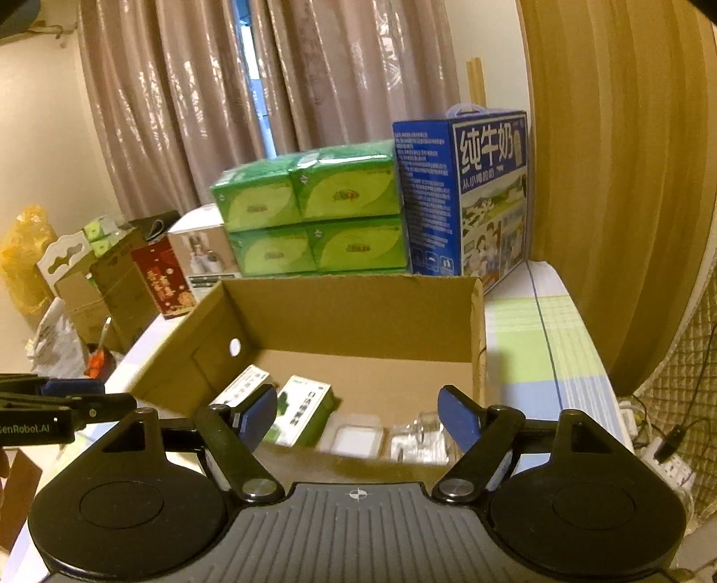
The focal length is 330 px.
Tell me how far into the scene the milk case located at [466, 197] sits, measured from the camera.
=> Maybe 38.5cm.
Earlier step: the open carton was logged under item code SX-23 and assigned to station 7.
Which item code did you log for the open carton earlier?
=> Item code SX-23
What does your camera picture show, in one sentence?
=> It shows a black gripper in front of an open cardboard box on a cloth-covered table, with green packages and a blue carton behind the box.
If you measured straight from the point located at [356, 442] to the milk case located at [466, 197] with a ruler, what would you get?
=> About 31.6cm apart.
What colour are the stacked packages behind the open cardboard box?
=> They are green.
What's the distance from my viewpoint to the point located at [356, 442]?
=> 34.4cm from the camera.
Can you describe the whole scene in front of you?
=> An open cardboard box holding a few small boxes and clear plastic items sits on a table with a checked cloth. Behind it are stacked green packages and a blue carton with Chinese writing, with shiny curtains and a brown curtain or panel in the background. Black gripper parts fill the bottom of the view.
